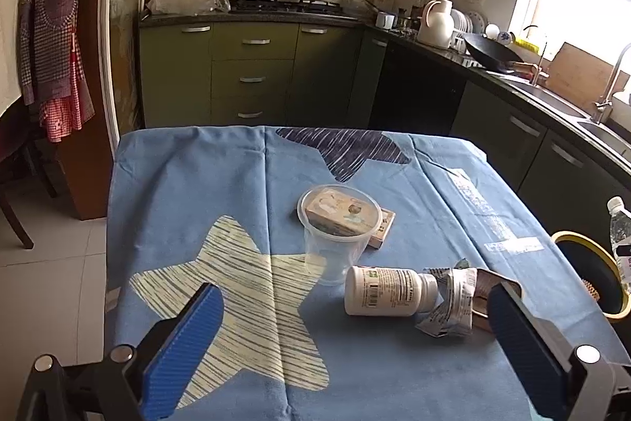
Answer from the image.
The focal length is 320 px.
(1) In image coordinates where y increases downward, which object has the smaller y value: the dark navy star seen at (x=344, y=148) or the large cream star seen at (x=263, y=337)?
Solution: the dark navy star
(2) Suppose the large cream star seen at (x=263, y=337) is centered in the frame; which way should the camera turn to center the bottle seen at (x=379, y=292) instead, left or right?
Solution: right
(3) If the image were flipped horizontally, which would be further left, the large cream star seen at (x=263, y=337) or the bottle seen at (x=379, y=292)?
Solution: the bottle
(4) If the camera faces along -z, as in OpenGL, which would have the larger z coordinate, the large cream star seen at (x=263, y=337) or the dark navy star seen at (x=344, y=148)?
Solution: the large cream star
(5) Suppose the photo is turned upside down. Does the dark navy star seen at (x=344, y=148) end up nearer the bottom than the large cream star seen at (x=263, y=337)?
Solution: yes
